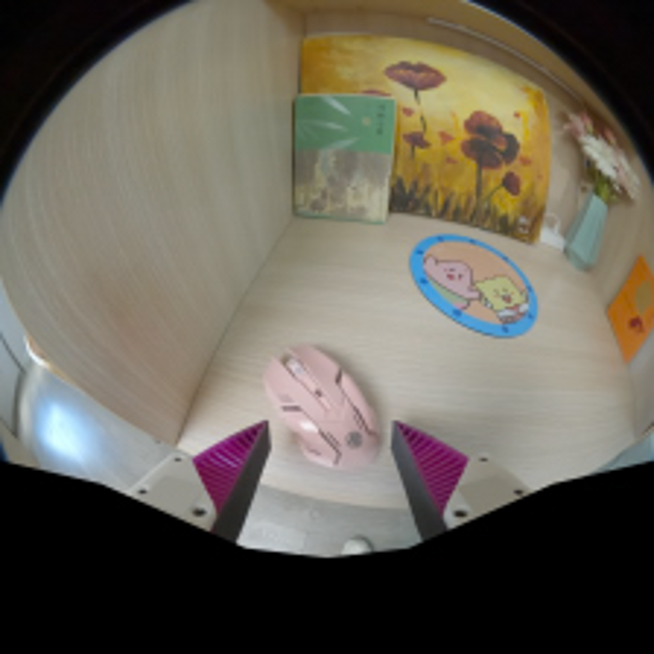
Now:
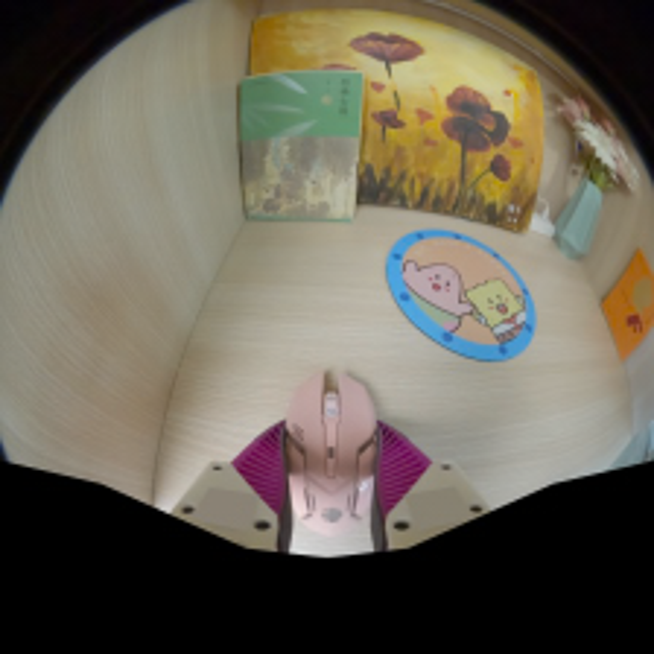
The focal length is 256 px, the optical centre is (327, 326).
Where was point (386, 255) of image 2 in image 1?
[411, 250]
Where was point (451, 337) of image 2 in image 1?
[460, 313]
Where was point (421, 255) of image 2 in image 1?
[440, 252]
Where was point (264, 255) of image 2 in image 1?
[310, 243]
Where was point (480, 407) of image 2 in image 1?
[483, 369]
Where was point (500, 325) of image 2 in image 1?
[504, 310]
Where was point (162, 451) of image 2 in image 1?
[205, 383]
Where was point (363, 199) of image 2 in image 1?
[395, 208]
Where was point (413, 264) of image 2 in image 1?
[432, 258]
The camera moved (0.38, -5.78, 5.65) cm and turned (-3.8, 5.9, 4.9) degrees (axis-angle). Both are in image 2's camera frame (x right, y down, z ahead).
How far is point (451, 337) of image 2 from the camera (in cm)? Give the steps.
Same point in image 1: (460, 313)
Lens distortion: too large to triangulate
Depth by eye ~ 23.8 cm
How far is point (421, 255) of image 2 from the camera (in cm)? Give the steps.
Same point in image 1: (440, 252)
Lens distortion: too large to triangulate
Depth by eye ~ 30.8 cm
